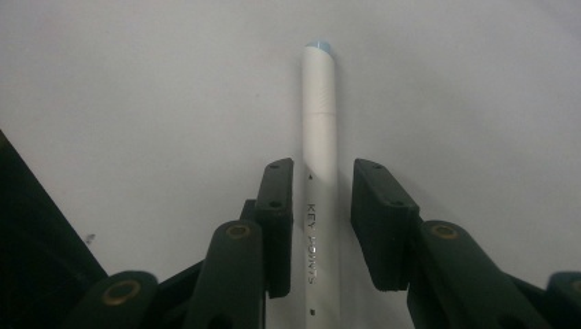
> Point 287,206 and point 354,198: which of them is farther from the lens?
point 354,198
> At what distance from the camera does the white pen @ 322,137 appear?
11.0 cm
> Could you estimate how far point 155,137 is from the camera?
12.9 cm
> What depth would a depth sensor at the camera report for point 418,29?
12.0 cm
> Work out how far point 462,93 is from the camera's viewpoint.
11.6 cm
